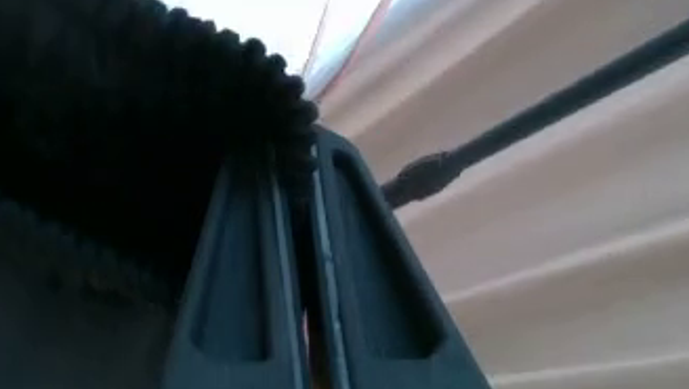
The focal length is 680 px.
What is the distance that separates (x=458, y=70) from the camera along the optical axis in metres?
0.774

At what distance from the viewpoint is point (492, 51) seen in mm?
746

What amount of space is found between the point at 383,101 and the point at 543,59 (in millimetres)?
188

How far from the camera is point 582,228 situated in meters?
0.882

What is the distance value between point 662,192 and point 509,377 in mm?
492

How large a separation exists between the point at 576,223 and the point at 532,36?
267 mm

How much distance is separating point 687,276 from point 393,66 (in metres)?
0.442

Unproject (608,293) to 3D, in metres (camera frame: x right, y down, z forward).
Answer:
(0.342, 0.130, 0.959)

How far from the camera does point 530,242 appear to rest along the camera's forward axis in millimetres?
936

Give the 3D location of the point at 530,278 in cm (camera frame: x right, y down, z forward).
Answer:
(24.7, 11.3, 97.1)

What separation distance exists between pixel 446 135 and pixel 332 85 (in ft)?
0.491

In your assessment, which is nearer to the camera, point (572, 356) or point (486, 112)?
point (486, 112)

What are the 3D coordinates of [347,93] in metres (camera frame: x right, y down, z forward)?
(0.002, -0.123, 0.841)

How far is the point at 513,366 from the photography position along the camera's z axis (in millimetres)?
1162

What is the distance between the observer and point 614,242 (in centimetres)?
87.3

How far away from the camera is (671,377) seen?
102.1cm

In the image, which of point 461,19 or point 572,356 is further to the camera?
point 572,356

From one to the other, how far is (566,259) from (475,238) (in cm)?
11.6

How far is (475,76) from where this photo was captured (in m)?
0.774

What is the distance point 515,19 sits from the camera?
710mm
